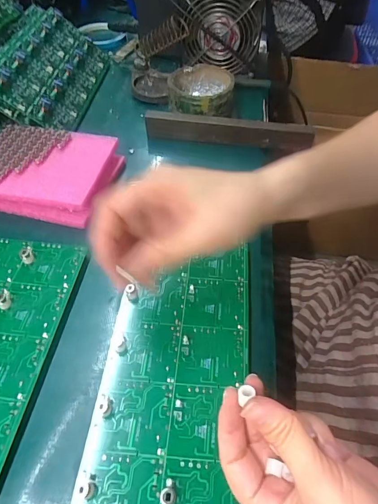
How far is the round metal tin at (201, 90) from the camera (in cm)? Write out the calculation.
Edges: (168, 87), (234, 87)
Real span ≈ 9.1 cm
Apparent span = 234 - 168 = 66 px
Focal length ≈ 340 px
Distance = focal length * real span / apparent span = 340 * 9.1 / 66 = 46.9 cm
